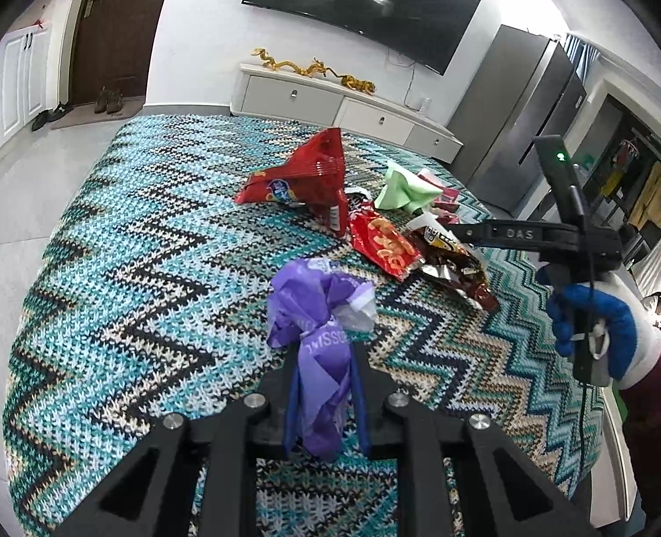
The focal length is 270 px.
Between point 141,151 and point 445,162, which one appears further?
point 445,162

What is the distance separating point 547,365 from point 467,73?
8.297ft

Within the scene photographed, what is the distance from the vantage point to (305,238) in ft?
0.672

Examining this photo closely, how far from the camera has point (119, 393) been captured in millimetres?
86

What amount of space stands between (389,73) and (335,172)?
6.639 ft

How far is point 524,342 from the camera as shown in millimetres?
215

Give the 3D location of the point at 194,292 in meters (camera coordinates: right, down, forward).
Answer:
(-0.077, 0.013, 0.139)

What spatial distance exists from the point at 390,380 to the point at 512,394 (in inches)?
6.07

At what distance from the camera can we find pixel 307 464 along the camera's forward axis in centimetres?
10.0

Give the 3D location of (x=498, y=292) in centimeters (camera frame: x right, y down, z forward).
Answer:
(18.8, 2.5, 25.9)

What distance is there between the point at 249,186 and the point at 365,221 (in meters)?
0.096

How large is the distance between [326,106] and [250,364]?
1687mm

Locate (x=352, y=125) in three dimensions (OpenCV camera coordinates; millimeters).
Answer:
(149, -952, 1613)

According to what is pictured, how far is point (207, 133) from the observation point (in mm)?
283

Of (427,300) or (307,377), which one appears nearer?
(307,377)

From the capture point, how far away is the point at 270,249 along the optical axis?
18.5 cm

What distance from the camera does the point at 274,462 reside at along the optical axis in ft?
0.315

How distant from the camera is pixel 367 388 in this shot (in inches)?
3.55

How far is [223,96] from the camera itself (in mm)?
1409

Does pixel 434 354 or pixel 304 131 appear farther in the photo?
pixel 304 131

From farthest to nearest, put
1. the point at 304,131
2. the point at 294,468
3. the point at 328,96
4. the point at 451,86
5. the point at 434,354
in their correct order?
1. the point at 451,86
2. the point at 328,96
3. the point at 304,131
4. the point at 434,354
5. the point at 294,468

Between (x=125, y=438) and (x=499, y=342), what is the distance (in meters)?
0.273

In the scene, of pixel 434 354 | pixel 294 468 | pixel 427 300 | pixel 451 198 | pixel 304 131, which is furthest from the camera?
pixel 304 131
